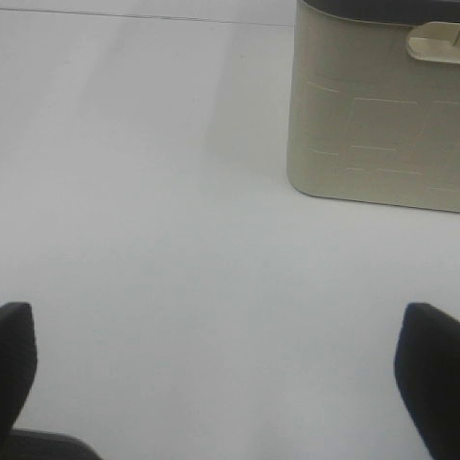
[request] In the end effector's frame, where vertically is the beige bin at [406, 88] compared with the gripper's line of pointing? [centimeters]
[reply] 3.2 cm up
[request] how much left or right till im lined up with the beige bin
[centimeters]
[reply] 14.3 cm right
